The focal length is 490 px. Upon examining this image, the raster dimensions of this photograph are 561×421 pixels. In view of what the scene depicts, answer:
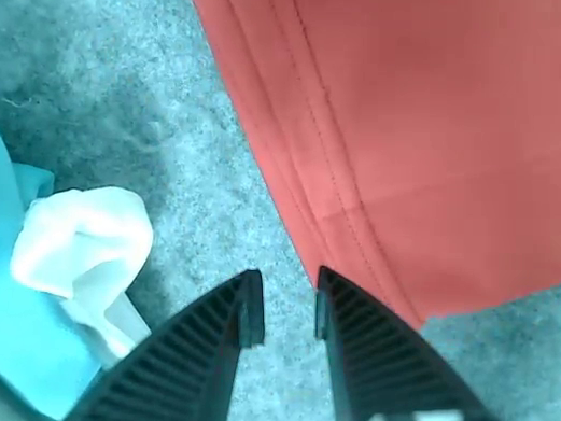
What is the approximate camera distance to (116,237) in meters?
0.158

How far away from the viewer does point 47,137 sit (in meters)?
0.174

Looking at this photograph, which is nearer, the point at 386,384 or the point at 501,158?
the point at 386,384

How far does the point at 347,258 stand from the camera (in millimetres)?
191

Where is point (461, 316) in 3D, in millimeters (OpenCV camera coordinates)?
(75, 44, 201)

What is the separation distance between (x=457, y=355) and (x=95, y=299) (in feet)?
0.485

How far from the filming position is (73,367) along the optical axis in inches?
5.85

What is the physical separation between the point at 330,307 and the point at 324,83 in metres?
0.084

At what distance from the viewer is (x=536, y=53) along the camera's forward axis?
16.2 cm

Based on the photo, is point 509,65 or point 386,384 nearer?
point 386,384

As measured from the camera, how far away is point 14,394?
141mm

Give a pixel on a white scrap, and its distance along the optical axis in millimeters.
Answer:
(87, 244), 153 millimeters

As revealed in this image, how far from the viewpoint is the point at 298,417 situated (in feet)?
0.719

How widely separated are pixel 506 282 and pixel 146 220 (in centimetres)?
14.1

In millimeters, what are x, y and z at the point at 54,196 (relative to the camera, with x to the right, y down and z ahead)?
(-64, -4, 140)

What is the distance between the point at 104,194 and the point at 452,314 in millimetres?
143

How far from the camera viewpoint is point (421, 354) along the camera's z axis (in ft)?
0.313

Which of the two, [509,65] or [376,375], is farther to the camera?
[509,65]
